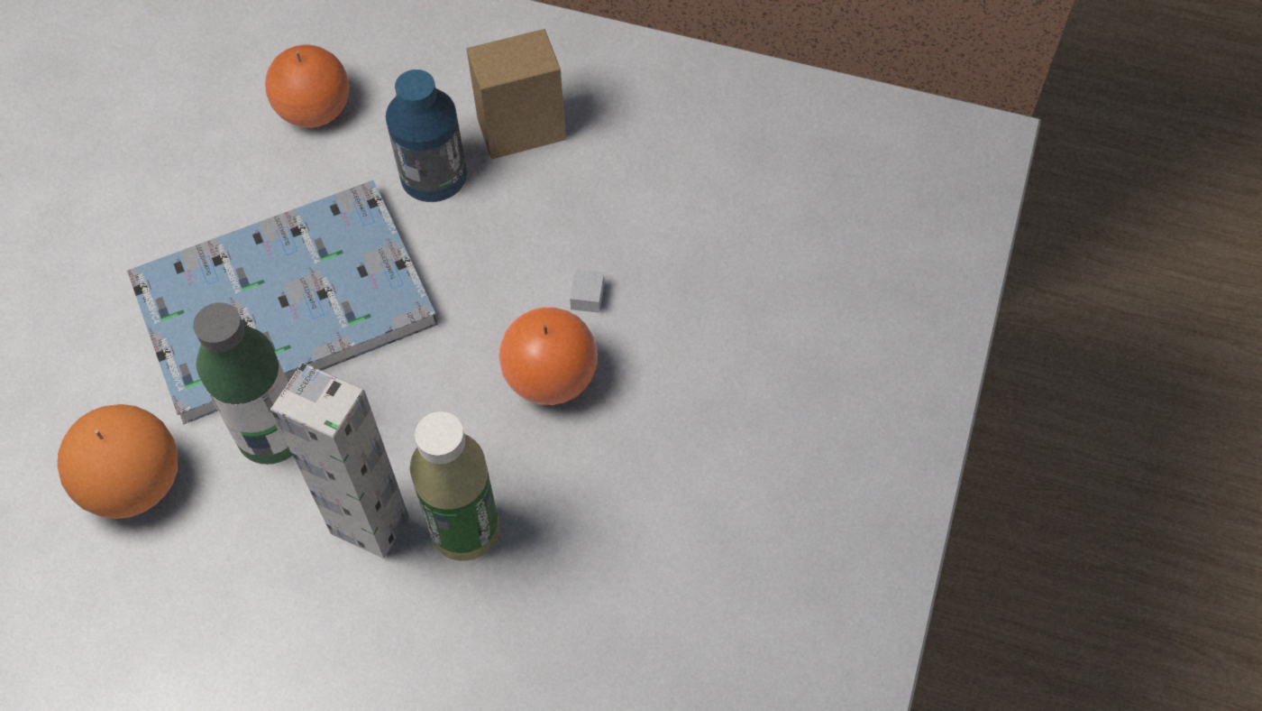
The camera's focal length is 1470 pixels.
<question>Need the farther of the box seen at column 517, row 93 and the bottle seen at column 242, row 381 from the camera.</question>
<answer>the box</answer>
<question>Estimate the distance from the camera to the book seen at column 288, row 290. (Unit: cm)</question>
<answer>about 112.3 centimetres</answer>
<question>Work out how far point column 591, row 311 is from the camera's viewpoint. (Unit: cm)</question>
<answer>about 113.1 centimetres</answer>
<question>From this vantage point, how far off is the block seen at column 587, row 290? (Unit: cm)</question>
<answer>about 112.2 centimetres</answer>
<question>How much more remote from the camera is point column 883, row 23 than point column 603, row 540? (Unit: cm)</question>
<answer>about 40.9 centimetres</answer>
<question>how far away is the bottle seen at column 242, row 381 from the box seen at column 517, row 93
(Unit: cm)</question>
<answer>about 32.8 centimetres</answer>
